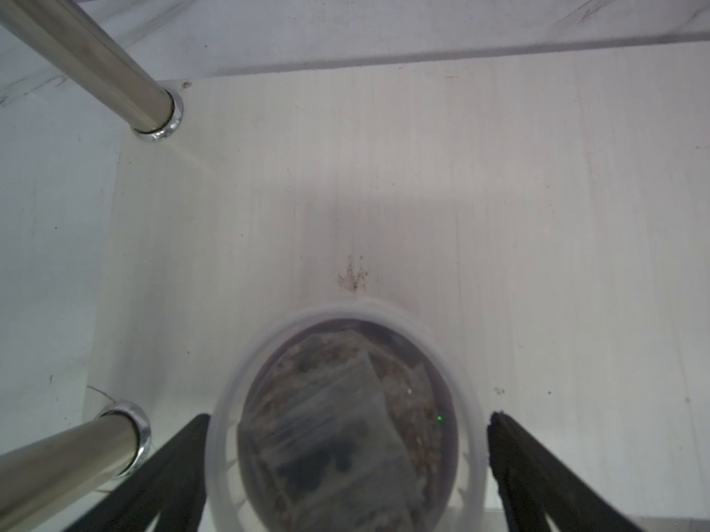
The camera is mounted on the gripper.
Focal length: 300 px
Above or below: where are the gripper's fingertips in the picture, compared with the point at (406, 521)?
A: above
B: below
A
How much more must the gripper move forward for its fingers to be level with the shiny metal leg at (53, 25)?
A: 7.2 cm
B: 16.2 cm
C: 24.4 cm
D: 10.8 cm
A
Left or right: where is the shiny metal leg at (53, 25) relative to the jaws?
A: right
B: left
B
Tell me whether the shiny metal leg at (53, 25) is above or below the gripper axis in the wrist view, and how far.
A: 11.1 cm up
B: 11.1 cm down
A
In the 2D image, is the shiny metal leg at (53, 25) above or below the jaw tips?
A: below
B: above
B
